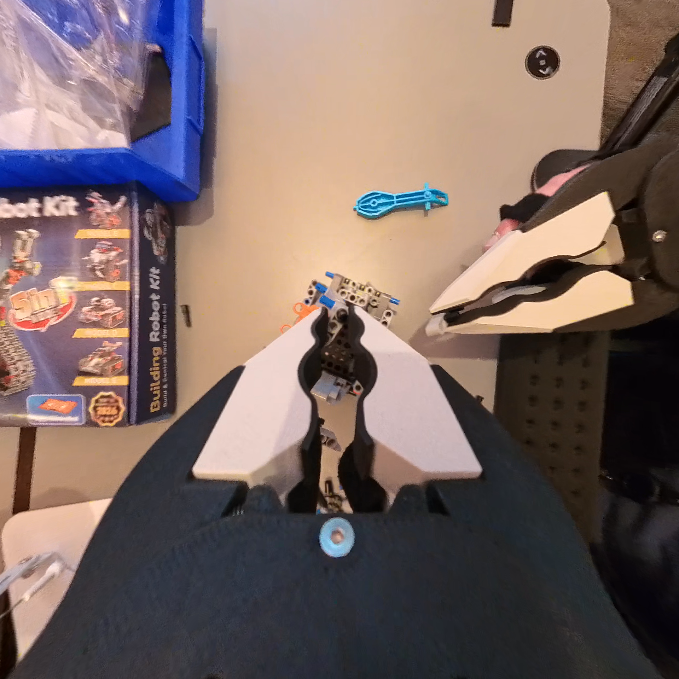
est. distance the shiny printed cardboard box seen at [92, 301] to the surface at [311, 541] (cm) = 30.8
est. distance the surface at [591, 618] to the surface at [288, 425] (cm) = 6.3
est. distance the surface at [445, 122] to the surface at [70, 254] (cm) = 39.0
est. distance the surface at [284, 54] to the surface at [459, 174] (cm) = 23.1
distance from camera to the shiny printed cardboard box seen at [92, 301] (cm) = 25.6
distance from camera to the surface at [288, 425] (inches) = 2.9
